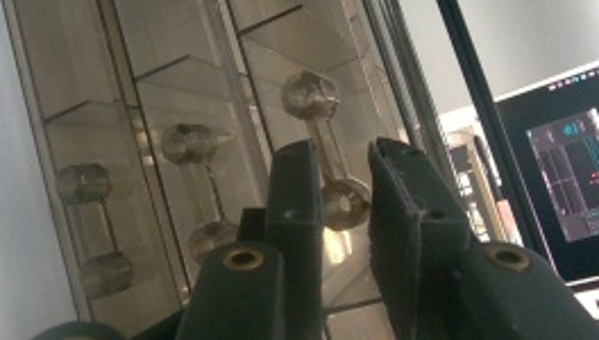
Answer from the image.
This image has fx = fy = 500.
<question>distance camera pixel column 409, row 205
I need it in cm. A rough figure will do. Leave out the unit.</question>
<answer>8</answer>
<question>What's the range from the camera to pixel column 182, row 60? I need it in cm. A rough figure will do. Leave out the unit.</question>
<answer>11</answer>
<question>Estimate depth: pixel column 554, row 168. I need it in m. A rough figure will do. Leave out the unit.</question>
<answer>1.65</answer>
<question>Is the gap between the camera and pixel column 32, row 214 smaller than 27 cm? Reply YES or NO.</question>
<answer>YES.</answer>
